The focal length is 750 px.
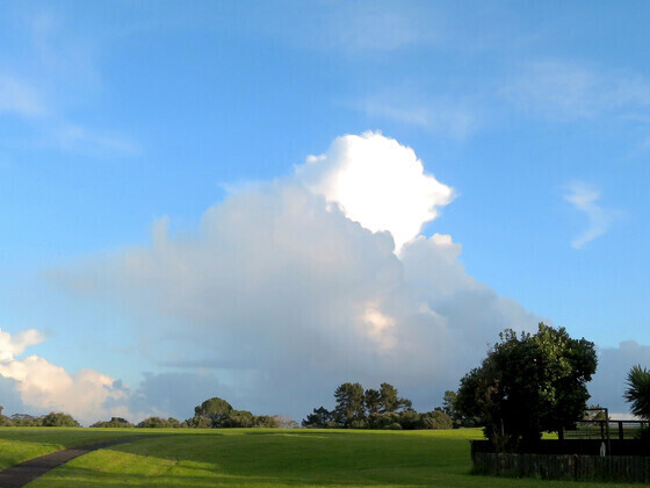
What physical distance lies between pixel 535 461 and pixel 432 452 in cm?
1705

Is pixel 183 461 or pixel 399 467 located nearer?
pixel 399 467

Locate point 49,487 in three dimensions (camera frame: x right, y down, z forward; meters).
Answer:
(-10.67, 9.52, 30.07)

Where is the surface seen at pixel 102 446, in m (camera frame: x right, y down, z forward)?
(-14.57, 13.46, 50.79)

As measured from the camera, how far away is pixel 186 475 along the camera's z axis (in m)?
35.1

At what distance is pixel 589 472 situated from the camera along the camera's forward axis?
86.3ft

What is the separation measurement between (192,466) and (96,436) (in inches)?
864

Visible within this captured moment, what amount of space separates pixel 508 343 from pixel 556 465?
9.36m

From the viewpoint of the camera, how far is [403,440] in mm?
55434

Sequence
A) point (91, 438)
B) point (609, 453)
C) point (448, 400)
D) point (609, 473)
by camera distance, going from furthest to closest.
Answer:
point (91, 438)
point (448, 400)
point (609, 453)
point (609, 473)

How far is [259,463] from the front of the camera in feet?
140

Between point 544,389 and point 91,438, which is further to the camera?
point 91,438

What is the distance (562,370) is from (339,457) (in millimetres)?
15476

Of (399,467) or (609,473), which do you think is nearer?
(609,473)

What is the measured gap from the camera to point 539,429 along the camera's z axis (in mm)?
35190

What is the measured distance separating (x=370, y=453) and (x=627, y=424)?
16251mm

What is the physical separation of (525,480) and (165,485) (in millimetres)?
13930

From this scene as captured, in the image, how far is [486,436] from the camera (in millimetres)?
35673

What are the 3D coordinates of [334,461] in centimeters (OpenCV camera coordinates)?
(61, 1228, 4202)

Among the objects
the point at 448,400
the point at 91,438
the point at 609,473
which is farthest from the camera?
the point at 91,438

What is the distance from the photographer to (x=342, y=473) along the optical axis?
3405 cm

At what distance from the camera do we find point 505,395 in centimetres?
3582

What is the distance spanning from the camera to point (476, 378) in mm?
36858
